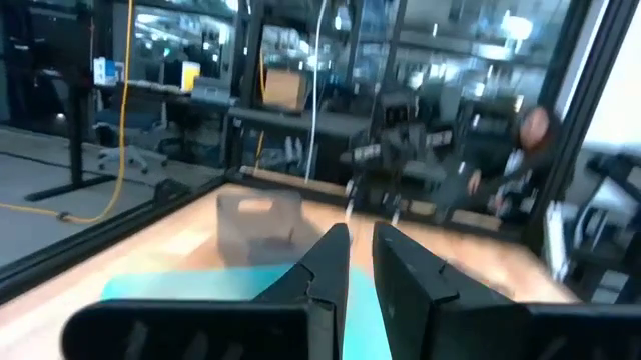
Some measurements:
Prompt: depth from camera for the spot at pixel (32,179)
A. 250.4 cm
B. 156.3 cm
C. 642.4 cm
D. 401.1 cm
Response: A

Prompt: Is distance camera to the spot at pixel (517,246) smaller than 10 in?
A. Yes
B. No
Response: B

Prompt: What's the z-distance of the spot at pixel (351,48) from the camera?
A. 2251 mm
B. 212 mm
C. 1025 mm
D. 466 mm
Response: A

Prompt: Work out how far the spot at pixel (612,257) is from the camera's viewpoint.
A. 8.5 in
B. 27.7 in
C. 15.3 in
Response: B

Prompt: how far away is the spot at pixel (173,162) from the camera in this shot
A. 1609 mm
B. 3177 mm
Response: B

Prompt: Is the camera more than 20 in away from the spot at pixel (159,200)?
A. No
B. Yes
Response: B

